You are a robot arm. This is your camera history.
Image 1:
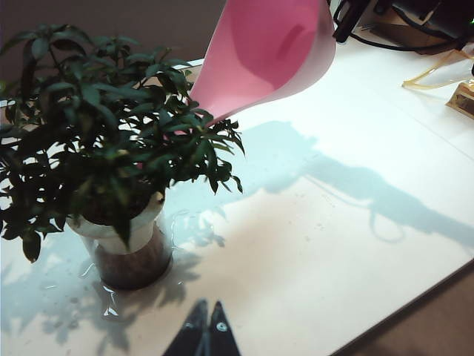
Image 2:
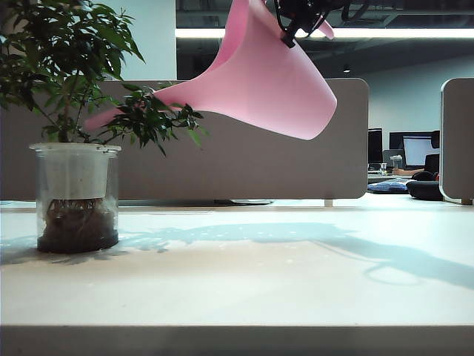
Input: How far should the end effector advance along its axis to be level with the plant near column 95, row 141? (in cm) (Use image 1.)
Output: 15.2 cm
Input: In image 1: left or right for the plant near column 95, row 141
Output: left
